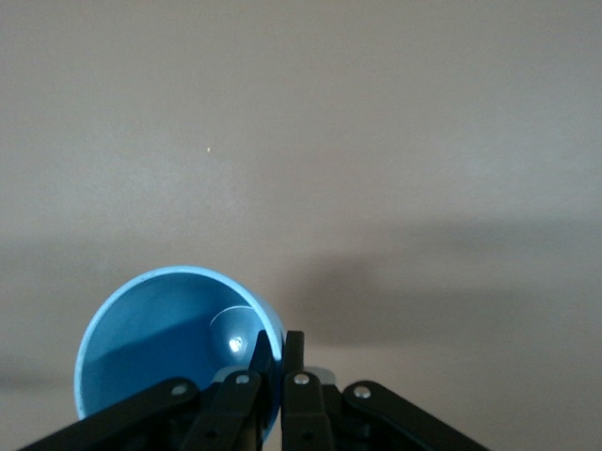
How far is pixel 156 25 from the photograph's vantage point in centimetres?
32.2

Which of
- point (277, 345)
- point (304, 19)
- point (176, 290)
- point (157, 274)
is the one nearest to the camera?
point (277, 345)

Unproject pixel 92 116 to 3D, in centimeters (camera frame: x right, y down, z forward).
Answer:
(-19.2, -10.3, 32.8)

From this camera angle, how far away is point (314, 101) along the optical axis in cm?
32.1

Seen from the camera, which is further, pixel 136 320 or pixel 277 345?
pixel 136 320

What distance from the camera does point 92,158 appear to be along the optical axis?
1.083 ft

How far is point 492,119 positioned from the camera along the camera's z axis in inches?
12.49

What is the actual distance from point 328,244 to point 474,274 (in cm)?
13.3

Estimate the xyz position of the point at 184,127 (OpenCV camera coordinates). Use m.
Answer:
(-0.107, -0.092, 0.326)

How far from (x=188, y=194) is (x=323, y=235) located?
127 mm

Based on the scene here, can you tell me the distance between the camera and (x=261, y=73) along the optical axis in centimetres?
32.1

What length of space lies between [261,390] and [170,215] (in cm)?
24.3

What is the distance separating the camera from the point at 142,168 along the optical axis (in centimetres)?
32.9

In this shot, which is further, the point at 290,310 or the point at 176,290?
the point at 290,310

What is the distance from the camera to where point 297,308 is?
331 millimetres

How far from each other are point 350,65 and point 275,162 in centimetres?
10.7

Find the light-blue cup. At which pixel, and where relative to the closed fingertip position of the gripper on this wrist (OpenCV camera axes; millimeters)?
(174, 352), offset (-59, 4, 30)

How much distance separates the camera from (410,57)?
1.039 feet
